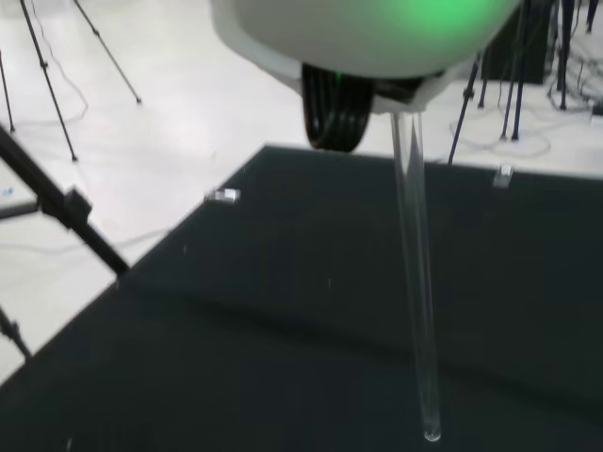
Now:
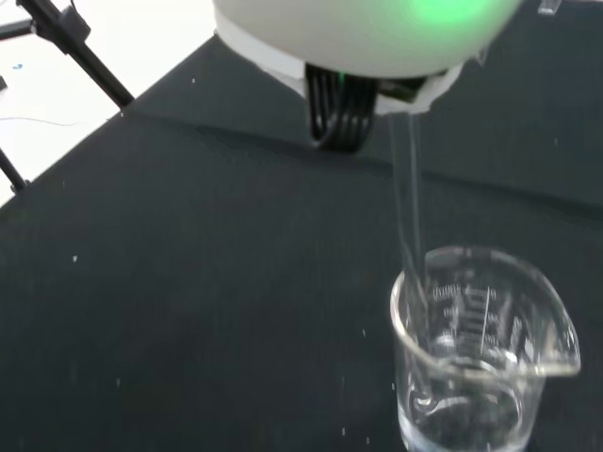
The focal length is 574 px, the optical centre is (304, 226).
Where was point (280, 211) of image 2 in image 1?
[266, 391]
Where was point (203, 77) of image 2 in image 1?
[195, 246]
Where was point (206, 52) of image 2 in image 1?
[197, 219]
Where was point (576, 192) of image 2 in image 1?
[535, 374]
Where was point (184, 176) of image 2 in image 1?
[175, 352]
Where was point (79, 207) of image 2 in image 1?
[75, 387]
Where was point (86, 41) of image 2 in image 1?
[87, 219]
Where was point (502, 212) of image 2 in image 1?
[471, 394]
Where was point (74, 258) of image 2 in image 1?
[69, 444]
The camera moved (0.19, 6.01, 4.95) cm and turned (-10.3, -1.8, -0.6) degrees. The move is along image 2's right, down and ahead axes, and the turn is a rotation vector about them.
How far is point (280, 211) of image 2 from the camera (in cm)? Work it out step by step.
Match in image 1: (266, 391)
Lens distortion: small
Corrected for the turn = (266, 391) rotated by (10.3, 1.8, 0.6) degrees = (284, 283)
Shift in y = 283 - 211 = 72 px
Pixels from centre = 283 - 226 = 57 px
Depth = (focal length · move down - pixels from centre · move ahead) / shift = (574 · 6.01 - 57 · 4.95) / 72 = (3449.74 - 282.15) / 72 = 3167.59 / 72 = 44.0 cm
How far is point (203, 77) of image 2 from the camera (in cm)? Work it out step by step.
Match in image 1: (195, 246)
Lens distortion: small
Corrected for the turn = (195, 246) rotated by (10.3, 1.8, 0.6) degrees = (213, 141)
Shift in y = 141 - 77 = 64 px
Pixels from centre = 141 - 226 = -85 px
Depth = (focal length · move down - pixels from centre · move ahead) / shift = (574 · 6.01 - (-85) · 4.95) / 64 = (3449.74 - (-420.75)) / 64 = 3870.49 / 64 = 60.5 cm
